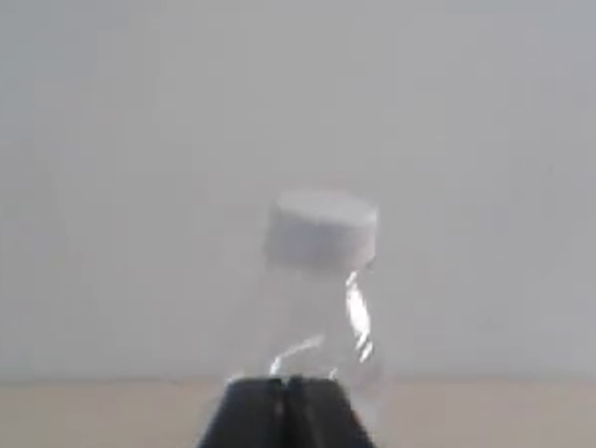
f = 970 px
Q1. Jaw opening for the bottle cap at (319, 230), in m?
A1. 0.034 m

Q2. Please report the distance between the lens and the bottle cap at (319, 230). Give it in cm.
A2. 30.4 cm

